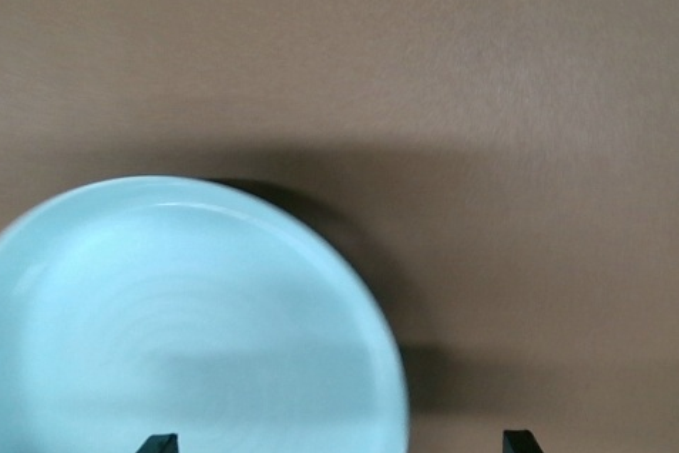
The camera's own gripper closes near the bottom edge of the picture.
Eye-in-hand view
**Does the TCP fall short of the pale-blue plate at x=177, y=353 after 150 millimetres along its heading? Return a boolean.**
false

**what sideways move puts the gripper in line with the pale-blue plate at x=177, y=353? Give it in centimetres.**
Just about 7.1 centimetres left.

